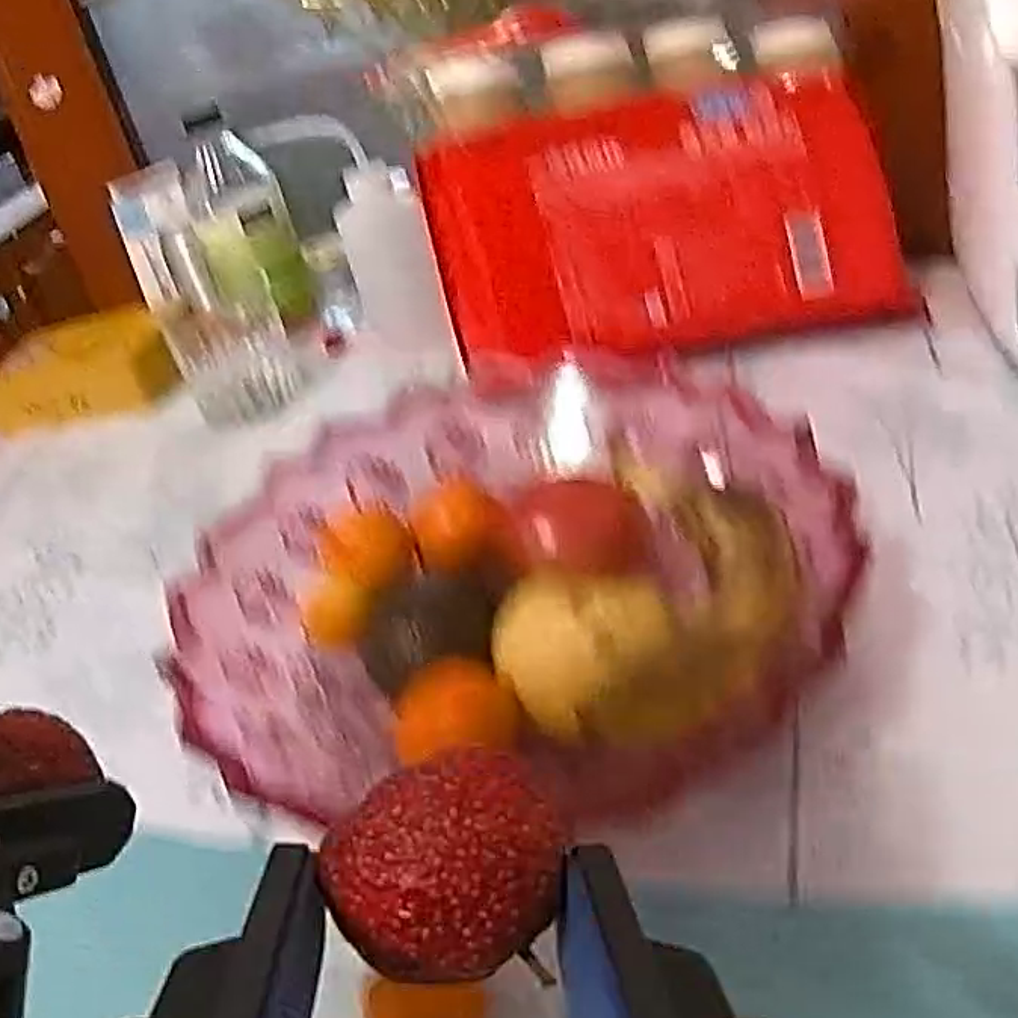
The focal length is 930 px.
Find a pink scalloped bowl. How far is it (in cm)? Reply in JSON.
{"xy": [296, 724], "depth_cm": 36.2}
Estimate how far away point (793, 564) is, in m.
0.309
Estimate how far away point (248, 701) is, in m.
0.356
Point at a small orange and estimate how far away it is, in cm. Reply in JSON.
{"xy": [455, 704], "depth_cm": 31.3}
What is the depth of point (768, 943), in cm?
28.2
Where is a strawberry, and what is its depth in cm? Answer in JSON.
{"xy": [438, 873], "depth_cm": 10.9}
